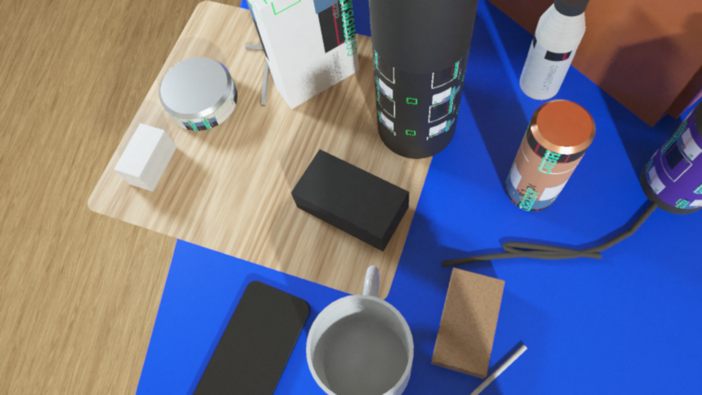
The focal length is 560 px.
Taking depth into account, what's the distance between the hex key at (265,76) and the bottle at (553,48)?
around 0.324 m
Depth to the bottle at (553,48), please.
around 0.556 m
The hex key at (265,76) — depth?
around 0.672 m
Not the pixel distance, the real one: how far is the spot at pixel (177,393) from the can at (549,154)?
around 0.406 m
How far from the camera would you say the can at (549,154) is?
around 0.471 m
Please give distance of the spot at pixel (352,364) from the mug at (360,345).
around 0.019 m
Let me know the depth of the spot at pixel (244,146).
around 0.641 m
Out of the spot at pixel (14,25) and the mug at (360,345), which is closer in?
the mug at (360,345)
